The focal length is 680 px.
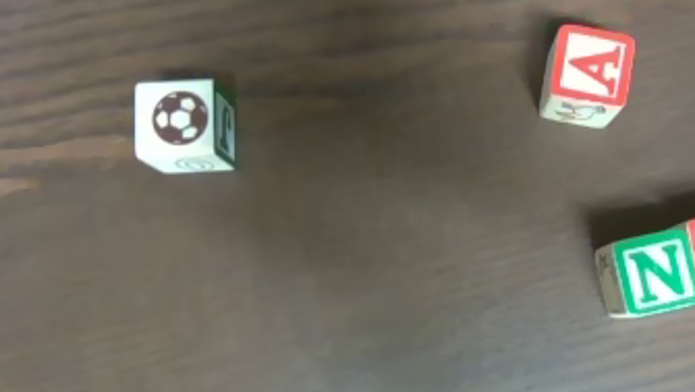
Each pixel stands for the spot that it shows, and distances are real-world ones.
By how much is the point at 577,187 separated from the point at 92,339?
0.211 m

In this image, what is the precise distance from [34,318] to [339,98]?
6.12 inches

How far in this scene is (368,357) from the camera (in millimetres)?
273

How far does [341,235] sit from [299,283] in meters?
0.026

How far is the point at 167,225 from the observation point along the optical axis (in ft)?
0.966

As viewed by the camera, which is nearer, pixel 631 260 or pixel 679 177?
pixel 631 260

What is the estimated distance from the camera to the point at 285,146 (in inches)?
11.60

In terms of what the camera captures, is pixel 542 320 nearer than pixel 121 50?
Yes

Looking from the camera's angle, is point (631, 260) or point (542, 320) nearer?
point (631, 260)

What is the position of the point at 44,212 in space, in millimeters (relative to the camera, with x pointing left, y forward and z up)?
(125, 302, -8)

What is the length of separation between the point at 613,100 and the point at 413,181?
0.284ft

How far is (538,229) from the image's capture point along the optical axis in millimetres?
274

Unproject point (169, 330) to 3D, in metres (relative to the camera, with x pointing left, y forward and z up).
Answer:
(0.072, 0.286, -0.056)

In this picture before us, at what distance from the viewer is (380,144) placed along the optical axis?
0.289 meters

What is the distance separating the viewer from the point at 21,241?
30.1 centimetres

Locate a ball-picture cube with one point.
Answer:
(183,121)

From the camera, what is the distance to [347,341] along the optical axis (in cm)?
27.6

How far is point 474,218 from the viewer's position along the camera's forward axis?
278mm
